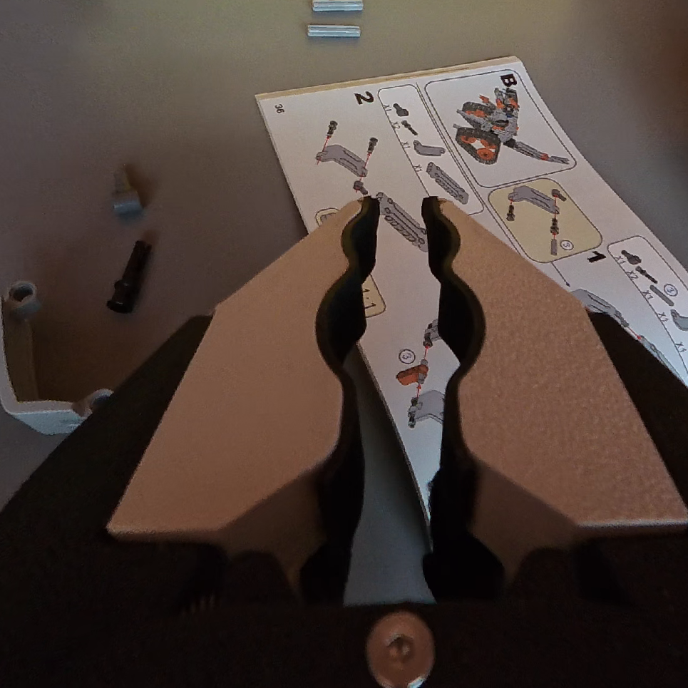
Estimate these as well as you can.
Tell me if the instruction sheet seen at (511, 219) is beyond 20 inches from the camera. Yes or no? no
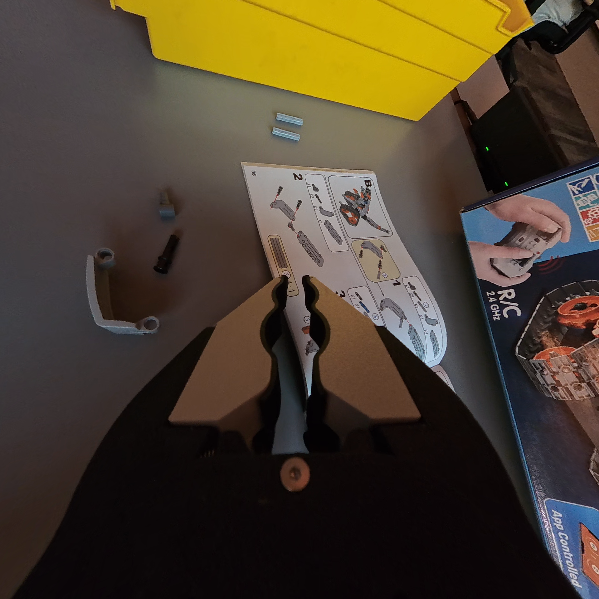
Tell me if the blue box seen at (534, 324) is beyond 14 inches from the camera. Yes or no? no
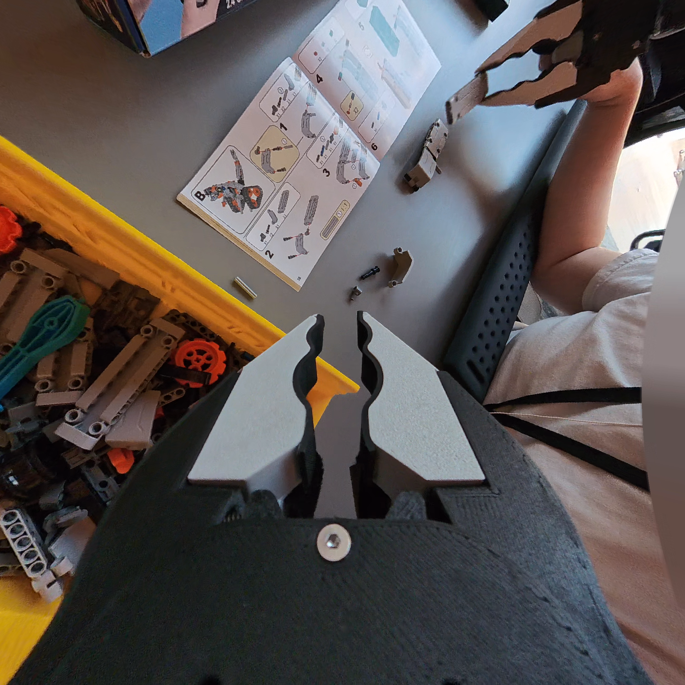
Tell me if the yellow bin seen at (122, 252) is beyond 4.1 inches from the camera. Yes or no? yes
